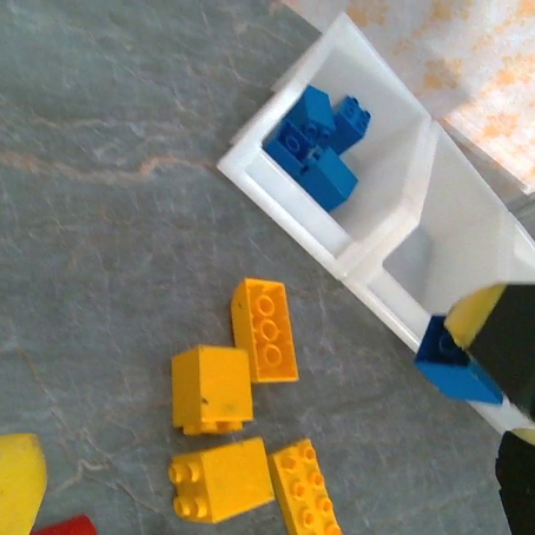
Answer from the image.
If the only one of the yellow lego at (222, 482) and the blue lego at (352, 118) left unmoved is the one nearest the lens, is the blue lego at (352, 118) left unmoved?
No.
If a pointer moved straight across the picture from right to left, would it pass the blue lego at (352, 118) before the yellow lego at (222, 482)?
Yes.
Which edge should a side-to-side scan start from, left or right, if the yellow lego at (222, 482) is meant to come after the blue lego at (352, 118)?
Right.
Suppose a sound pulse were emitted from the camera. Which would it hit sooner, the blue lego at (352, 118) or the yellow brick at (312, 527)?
The yellow brick.
